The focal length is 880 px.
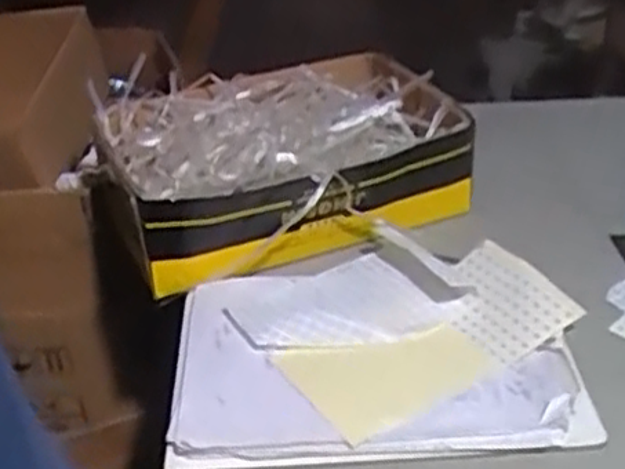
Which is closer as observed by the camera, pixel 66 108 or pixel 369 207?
pixel 369 207

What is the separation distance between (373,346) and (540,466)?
173 millimetres

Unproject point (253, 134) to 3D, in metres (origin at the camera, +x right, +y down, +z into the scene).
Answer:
(-0.062, -0.105, 0.924)

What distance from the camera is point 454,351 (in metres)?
0.718

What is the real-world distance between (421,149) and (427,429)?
302mm

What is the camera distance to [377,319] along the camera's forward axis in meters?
0.758

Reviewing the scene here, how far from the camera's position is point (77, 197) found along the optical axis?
984mm

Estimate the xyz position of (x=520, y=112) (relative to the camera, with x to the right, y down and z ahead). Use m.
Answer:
(0.250, -0.147, 1.058)

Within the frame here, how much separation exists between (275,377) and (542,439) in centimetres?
21.5

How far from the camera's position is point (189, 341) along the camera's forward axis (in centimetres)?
75.8

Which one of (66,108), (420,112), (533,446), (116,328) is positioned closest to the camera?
(533,446)

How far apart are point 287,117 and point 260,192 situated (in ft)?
0.653

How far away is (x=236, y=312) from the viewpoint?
2.560 feet

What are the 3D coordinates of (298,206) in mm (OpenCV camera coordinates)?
(-13, -26, 816)

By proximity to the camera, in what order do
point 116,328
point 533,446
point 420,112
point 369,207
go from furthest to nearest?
point 116,328 → point 420,112 → point 369,207 → point 533,446

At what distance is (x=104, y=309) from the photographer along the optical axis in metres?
1.066

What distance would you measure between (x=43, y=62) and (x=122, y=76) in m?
0.112

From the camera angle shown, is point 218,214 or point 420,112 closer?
point 218,214

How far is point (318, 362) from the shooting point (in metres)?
0.732

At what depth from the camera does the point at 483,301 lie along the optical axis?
0.754 metres

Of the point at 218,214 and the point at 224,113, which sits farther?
the point at 224,113

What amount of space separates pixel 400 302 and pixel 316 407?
14.9 centimetres

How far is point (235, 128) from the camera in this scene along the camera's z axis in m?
0.917
